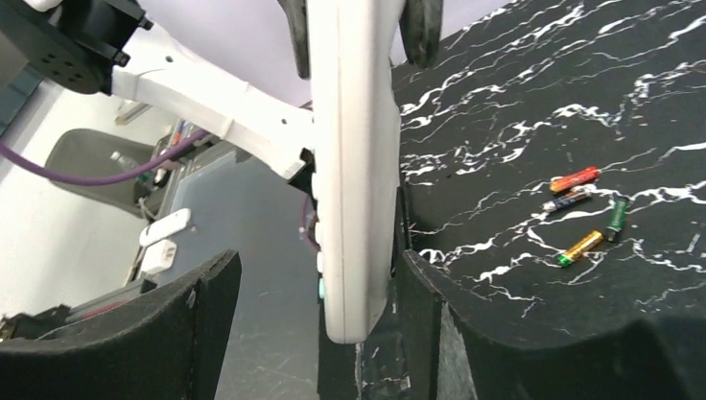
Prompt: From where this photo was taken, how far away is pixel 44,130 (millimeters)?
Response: 2017 millimeters

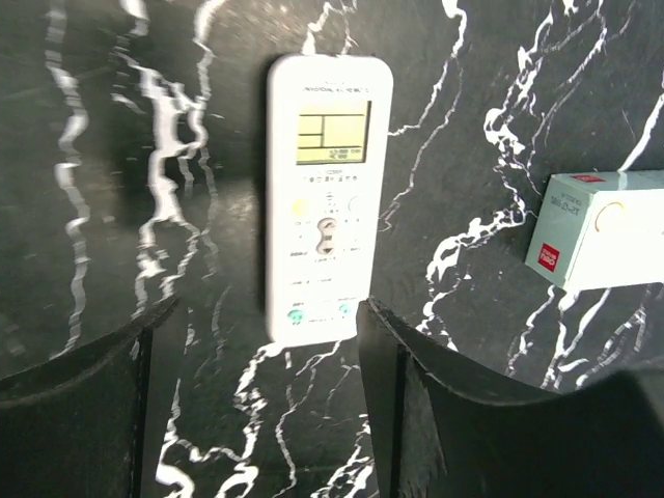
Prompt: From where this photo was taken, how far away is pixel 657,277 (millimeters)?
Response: 266 millimeters

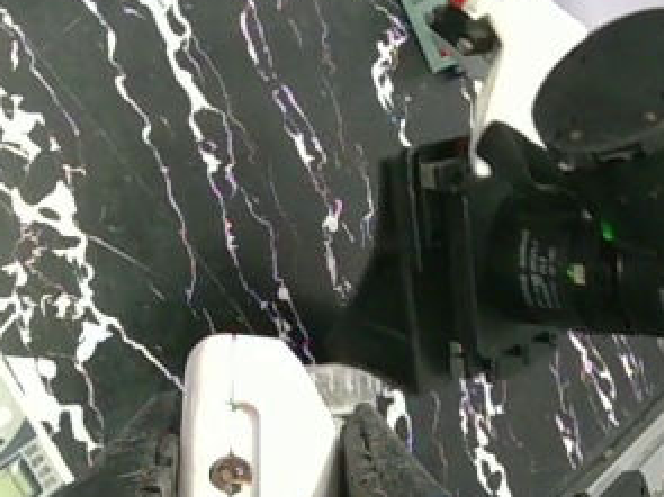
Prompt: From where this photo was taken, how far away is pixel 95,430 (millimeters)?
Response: 357 millimeters

